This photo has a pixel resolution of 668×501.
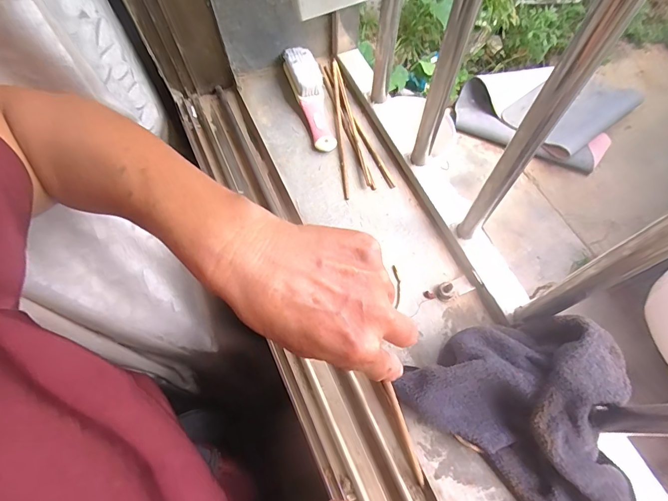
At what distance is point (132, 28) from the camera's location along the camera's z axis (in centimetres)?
41.4

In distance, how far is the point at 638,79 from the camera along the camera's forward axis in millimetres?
1721

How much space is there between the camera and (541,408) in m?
0.32

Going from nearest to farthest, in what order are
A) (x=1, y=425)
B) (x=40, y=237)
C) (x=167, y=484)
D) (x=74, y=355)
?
(x=1, y=425)
(x=74, y=355)
(x=167, y=484)
(x=40, y=237)

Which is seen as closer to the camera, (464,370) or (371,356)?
(371,356)

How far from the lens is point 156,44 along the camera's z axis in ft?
1.42

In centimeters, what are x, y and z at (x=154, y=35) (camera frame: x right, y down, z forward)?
(-19.3, -23.1, 42.0)

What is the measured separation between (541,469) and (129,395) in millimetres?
344

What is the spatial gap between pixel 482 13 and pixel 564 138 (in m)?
0.62

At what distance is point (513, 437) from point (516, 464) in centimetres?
2.4

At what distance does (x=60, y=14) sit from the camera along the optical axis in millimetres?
316

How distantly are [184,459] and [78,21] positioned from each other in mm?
373

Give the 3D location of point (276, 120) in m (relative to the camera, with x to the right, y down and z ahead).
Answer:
(-0.076, -0.171, 0.515)

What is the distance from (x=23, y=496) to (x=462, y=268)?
1.290ft

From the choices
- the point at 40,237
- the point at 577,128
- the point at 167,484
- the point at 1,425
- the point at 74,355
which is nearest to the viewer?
the point at 1,425

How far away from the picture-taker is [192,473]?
304 mm

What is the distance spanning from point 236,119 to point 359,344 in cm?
39.0

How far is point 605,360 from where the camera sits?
0.33 metres

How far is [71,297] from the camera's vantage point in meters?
0.37

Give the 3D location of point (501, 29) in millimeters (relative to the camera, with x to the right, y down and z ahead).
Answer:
(662, -878, 1555)

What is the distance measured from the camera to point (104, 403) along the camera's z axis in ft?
0.85

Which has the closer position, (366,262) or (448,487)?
(366,262)

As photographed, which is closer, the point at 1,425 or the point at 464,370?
the point at 1,425
